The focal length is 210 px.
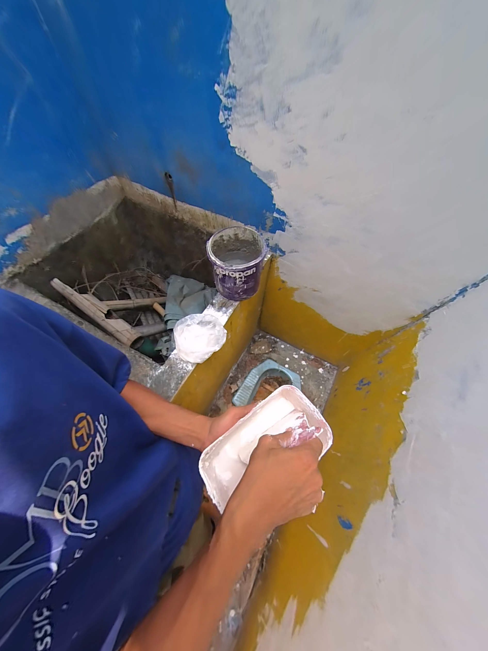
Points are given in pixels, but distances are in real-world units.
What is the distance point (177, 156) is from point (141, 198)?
289mm

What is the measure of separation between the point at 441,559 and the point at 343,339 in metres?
0.84

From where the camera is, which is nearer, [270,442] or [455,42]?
[270,442]

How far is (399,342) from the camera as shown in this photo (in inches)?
32.88

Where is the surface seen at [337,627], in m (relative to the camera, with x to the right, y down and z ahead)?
(0.219, 0.704, 0.478)

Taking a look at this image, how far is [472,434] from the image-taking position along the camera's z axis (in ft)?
1.35

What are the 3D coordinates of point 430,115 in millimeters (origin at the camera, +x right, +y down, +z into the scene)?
(378, -425, 415)

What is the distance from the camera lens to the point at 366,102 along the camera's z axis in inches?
17.20

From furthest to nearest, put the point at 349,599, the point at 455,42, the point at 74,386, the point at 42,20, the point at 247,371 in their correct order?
the point at 247,371
the point at 42,20
the point at 349,599
the point at 455,42
the point at 74,386

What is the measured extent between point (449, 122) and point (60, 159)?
1.25 metres

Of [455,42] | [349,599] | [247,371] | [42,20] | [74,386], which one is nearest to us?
[74,386]

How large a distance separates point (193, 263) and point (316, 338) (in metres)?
0.87

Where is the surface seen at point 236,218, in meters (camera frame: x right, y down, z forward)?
(-0.033, -0.446, 0.855)

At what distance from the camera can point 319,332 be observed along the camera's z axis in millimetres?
1182

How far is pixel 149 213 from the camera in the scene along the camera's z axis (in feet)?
3.71

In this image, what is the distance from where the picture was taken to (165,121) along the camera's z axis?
0.73 meters

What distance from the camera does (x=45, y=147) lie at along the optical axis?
0.76 m

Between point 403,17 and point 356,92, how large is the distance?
3.76 inches

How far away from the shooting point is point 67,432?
21.1 centimetres

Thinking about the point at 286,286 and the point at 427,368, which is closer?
the point at 427,368

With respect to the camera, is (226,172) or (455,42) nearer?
(455,42)

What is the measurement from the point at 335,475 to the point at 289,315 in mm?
761

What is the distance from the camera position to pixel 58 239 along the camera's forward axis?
35.29 inches
